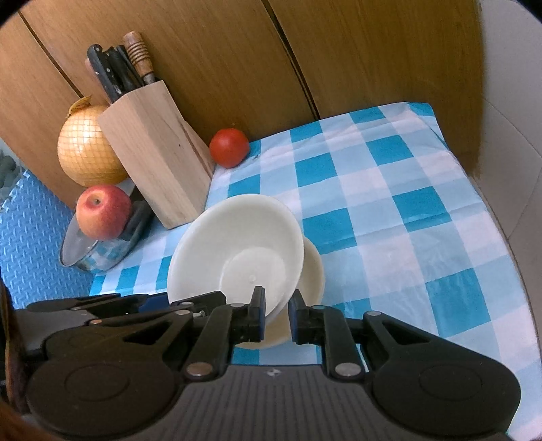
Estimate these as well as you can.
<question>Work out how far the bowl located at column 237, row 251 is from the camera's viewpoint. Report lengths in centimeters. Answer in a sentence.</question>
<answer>Its depth is about 20.1 cm.</answer>
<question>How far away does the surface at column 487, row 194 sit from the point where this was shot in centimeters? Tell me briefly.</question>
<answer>46.0 cm or so.</answer>
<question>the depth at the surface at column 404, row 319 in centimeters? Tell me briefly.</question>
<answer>Looks like 19.3 cm.</answer>
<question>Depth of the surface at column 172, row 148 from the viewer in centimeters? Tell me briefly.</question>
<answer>Estimated at 33.4 cm.</answer>
